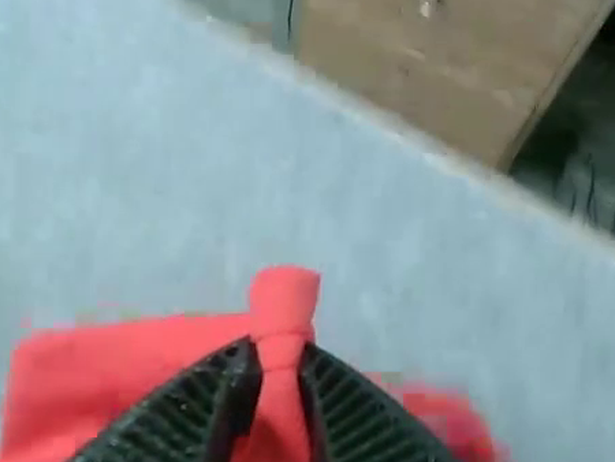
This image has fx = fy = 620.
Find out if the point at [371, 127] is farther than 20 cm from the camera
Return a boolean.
true

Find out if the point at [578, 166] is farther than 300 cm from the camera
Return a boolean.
false

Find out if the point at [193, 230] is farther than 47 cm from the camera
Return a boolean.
false

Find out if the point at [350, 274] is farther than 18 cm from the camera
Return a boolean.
true

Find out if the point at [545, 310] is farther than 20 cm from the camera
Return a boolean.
true

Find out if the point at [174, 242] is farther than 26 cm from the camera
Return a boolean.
true

